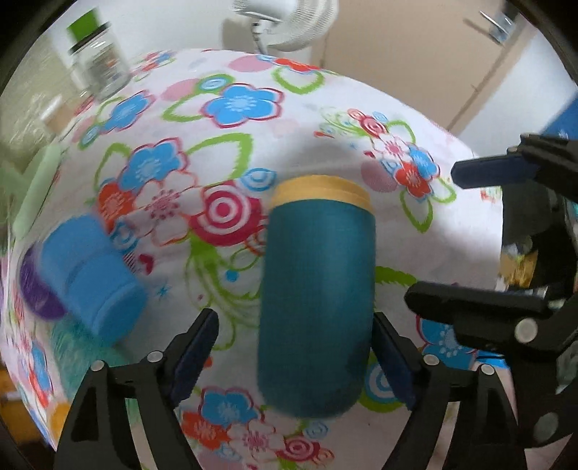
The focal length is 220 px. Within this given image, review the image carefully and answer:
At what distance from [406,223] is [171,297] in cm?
19.0

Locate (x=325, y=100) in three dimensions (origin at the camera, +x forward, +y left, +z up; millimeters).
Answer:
(196, -37, 163)

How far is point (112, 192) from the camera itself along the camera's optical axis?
0.161 metres

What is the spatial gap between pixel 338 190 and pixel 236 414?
0.510ft

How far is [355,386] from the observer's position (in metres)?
0.080

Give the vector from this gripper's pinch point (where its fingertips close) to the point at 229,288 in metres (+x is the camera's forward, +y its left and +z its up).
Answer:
(0.015, 0.041, 0.010)

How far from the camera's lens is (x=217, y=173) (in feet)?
0.547

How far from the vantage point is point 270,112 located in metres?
0.187

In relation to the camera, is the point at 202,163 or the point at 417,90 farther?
the point at 417,90

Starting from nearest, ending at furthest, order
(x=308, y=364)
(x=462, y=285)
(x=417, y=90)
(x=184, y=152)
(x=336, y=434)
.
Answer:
(x=308, y=364), (x=336, y=434), (x=462, y=285), (x=184, y=152), (x=417, y=90)

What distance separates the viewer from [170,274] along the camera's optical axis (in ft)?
0.477

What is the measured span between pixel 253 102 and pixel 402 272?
0.707 ft

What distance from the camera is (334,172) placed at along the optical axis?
170 millimetres

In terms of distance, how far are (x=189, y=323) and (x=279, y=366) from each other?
8.7 cm

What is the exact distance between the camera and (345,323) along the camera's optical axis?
8.2 centimetres

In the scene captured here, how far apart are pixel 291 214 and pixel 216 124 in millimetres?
157

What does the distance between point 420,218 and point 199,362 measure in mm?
187

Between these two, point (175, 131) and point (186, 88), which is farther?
point (186, 88)

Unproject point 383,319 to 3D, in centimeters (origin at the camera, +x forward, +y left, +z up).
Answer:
(9.6, -4.4, -3.2)

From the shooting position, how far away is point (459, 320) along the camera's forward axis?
2.09 inches

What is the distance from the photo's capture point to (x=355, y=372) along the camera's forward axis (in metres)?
0.081

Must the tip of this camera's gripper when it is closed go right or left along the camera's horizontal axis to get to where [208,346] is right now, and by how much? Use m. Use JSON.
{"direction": "left", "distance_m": 0.039}

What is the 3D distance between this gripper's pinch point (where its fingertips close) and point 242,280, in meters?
0.040

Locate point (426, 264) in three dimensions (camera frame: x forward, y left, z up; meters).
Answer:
(0.155, -0.109, -0.010)

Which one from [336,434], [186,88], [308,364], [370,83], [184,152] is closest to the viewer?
[308,364]

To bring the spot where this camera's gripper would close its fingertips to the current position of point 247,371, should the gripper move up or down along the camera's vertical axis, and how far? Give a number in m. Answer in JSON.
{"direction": "down", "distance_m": 0.045}

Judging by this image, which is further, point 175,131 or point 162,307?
point 175,131
